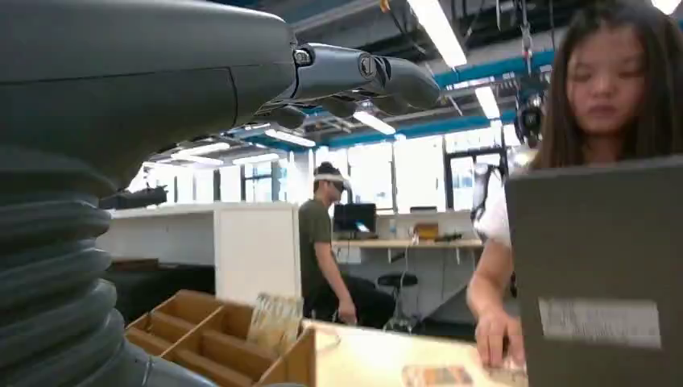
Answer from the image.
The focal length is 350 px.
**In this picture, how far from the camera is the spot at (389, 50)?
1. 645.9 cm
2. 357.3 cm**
2

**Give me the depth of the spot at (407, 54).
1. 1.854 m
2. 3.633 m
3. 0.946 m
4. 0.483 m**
2

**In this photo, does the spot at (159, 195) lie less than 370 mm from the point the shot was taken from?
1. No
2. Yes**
1

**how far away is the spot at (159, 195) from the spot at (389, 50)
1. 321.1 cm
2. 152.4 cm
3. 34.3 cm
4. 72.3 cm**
1

